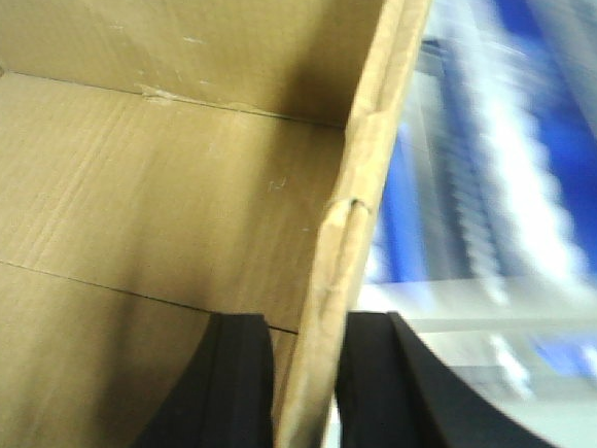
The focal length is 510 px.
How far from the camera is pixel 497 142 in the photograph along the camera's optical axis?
0.421m

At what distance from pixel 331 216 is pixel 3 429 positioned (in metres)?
0.252

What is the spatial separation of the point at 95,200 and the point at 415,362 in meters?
0.283

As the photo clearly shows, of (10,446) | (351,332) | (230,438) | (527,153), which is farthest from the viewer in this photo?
(527,153)

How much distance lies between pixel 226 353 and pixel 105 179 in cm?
26.7

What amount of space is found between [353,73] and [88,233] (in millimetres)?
187

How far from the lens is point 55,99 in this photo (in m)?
0.367

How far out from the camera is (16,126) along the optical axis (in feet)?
1.172

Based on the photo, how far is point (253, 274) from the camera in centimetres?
29.4

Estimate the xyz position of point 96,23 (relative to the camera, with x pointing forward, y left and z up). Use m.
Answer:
(0.303, 0.121, 0.121)

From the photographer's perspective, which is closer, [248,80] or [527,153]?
[248,80]

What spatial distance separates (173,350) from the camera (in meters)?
0.280

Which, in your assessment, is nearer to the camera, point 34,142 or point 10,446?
point 10,446

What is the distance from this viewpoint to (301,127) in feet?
1.116

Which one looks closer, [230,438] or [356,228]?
[230,438]

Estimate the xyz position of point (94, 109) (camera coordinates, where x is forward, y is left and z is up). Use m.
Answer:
(0.360, 0.145, 0.081)

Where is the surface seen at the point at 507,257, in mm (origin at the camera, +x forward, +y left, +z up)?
(367, -150, -24)

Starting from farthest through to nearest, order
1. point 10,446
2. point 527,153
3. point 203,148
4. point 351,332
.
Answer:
point 527,153 → point 203,148 → point 10,446 → point 351,332

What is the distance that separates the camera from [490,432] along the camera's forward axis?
69mm

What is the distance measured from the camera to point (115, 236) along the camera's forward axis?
1.026 ft

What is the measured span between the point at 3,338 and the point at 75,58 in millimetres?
185

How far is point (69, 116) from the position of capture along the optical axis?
0.358 metres
